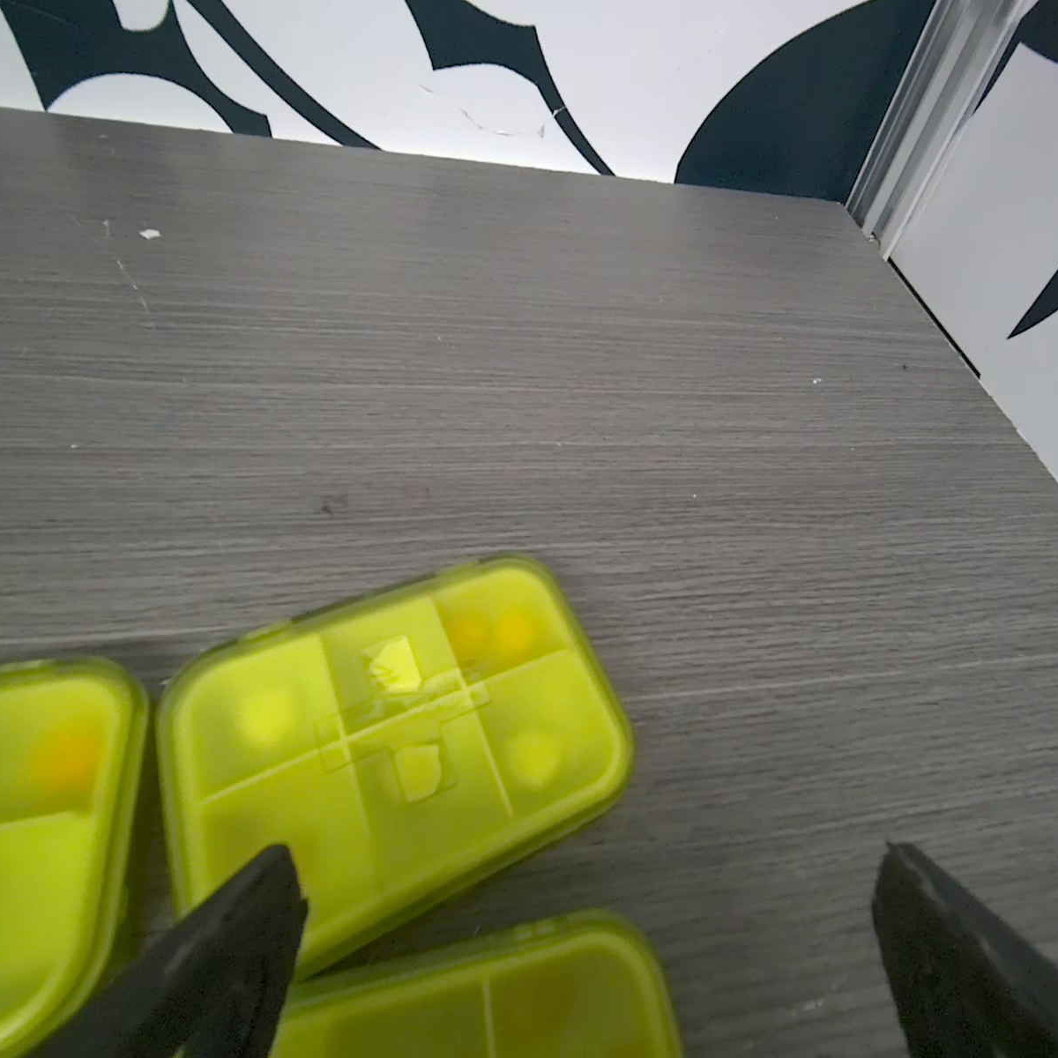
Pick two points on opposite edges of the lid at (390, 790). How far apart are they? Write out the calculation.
Real size ≈ 6.9 cm
Edges: (303, 618), (444, 896)
Size in the image = √((444 - 303)² + (896 - 618)²) = 312 px
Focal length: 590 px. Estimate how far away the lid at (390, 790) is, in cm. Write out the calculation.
Depth = focal length · real size / size in the image = 590 · 6.9 / 312 = 13.0 cm
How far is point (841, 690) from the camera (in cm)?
18.2
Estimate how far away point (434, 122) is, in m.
0.378
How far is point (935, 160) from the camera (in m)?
0.393
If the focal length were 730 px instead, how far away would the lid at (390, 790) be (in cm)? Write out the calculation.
Depth = focal length · real size / size in the image = 730 · 6.9 / 312 = 16.1 cm
